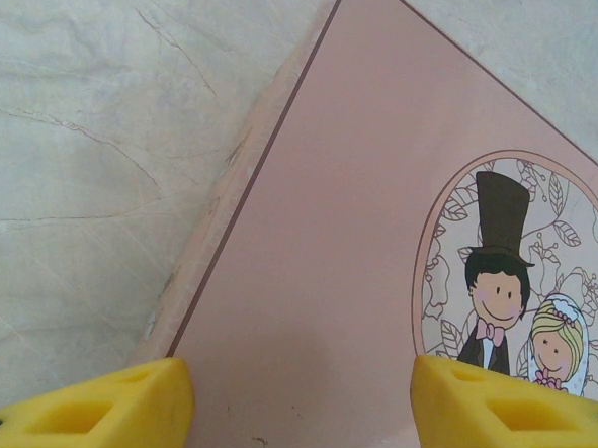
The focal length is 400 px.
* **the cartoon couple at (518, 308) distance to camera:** 14 cm
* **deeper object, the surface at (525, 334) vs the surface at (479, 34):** the surface at (479, 34)
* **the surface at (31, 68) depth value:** 16 cm
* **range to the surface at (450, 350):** 13 cm
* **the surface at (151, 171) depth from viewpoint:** 18 cm
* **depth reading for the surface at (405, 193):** 13 cm
